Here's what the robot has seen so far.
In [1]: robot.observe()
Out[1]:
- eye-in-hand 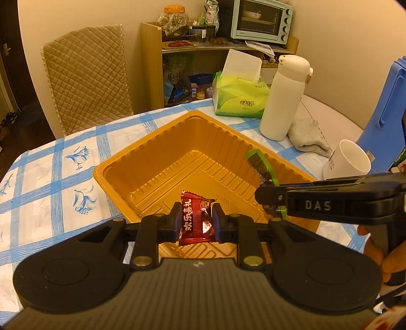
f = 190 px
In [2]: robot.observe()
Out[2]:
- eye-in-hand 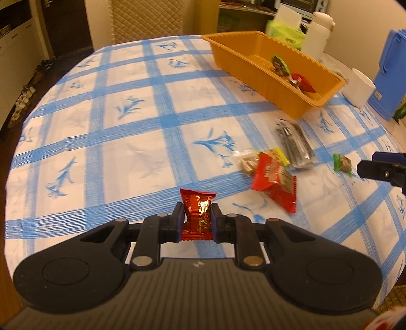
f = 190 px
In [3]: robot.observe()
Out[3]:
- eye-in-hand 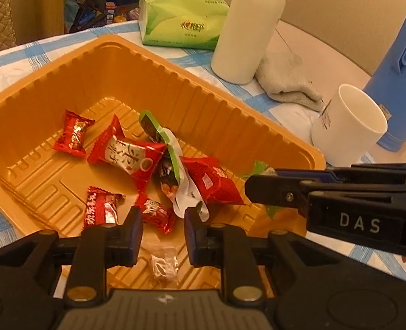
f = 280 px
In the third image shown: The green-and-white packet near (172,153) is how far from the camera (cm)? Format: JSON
{"value_cm": 25.6}

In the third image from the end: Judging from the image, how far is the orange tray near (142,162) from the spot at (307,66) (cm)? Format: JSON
{"value_cm": 34.8}

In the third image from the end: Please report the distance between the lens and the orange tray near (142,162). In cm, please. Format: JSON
{"value_cm": 29.0}

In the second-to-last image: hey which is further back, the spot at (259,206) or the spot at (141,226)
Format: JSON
{"value": "spot at (259,206)"}

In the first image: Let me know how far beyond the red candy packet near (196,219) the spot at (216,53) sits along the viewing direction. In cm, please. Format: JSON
{"value_cm": 103.6}

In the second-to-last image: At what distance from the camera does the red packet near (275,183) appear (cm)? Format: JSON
{"value_cm": 18.6}

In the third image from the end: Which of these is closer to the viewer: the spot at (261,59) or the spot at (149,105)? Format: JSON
{"value": "spot at (261,59)"}

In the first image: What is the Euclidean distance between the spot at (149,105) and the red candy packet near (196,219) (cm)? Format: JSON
{"value_cm": 116.2}

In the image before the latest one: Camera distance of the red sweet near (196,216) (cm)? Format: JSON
{"value_cm": 14.8}

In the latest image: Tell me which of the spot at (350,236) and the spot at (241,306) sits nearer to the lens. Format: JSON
{"value": "spot at (241,306)"}

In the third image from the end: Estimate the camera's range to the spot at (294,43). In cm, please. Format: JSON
{"value_cm": 96.7}

